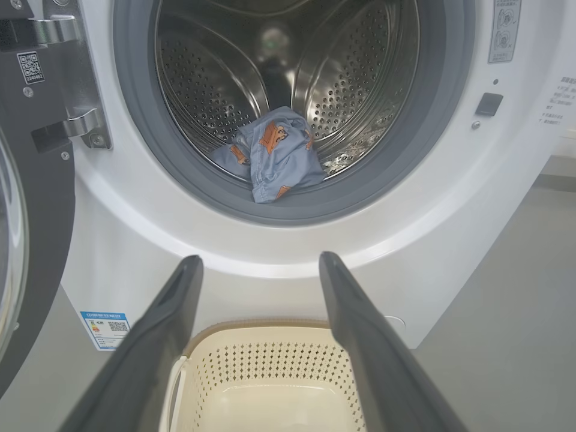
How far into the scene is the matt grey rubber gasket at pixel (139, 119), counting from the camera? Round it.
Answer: 26 cm
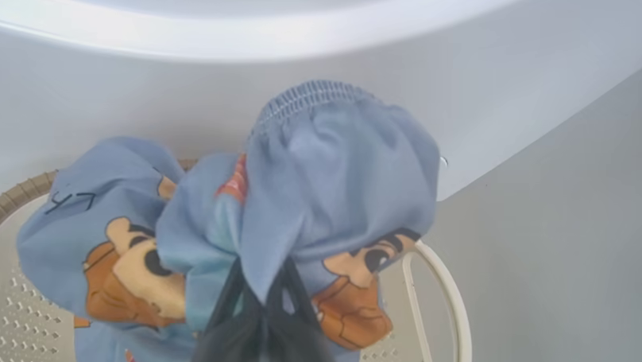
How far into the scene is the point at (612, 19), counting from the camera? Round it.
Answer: 21 cm
